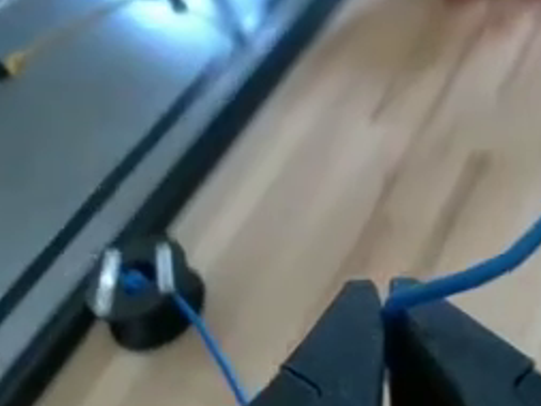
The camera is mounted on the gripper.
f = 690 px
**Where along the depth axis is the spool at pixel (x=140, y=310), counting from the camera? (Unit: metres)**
Around 0.411 m.

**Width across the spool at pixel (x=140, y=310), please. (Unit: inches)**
I'd estimate 2.4 in.

